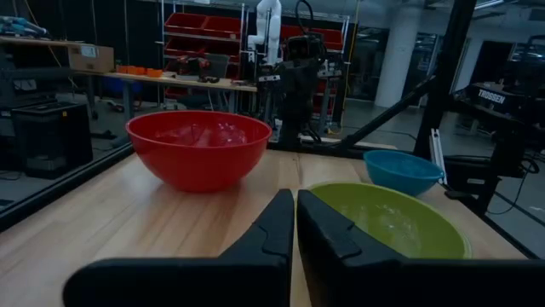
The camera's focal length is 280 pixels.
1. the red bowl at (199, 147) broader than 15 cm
Yes
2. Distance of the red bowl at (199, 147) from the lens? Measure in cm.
40.4 cm
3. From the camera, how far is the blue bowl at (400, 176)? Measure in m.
0.505 m
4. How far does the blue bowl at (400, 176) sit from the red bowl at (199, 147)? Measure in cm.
35.9 cm
